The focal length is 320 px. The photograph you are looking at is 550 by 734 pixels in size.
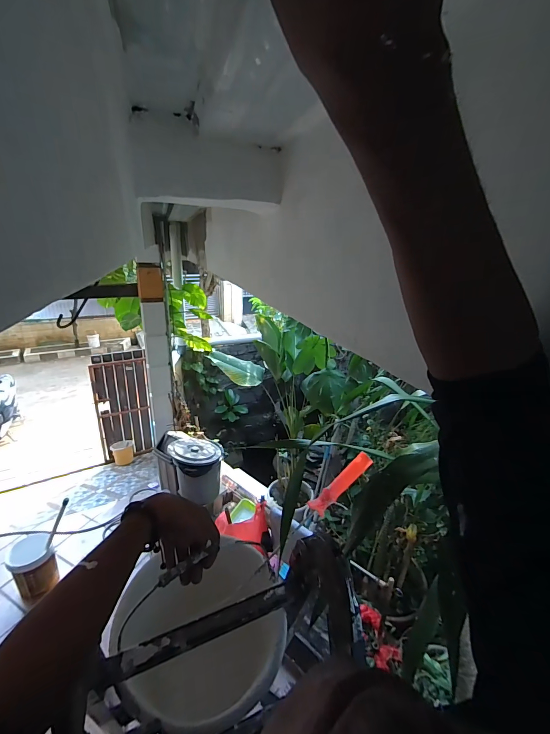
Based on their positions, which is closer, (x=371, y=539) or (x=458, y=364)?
(x=458, y=364)

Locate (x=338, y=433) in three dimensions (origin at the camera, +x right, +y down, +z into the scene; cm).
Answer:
(38.5, 40.1, 195.9)

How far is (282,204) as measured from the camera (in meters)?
0.850

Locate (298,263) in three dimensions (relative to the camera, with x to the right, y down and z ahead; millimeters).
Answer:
(59, -261, 820)

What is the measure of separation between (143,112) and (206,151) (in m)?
0.156

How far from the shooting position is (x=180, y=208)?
2.255m

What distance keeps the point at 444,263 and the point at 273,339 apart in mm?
2081

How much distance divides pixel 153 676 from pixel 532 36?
3.451ft

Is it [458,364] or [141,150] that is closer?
[458,364]

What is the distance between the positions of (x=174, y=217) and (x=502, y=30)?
7.871 ft

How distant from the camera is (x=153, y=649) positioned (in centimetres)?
46.8

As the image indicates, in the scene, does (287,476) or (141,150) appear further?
(287,476)

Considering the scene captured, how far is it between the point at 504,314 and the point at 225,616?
1.856ft

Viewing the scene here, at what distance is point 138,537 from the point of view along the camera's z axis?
40.9 cm

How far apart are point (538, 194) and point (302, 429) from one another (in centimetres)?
223.5

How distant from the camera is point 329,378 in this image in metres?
1.964

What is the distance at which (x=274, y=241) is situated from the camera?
921mm

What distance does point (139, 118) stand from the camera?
71.9cm

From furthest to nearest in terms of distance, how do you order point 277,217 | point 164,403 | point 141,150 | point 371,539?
point 164,403, point 277,217, point 141,150, point 371,539

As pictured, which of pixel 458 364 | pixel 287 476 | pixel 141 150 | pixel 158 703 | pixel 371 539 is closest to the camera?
pixel 458 364

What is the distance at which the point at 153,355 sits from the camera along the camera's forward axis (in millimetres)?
2598

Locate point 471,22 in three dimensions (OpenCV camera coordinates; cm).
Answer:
(18.9, -33.3, 31.3)

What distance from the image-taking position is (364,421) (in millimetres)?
2773
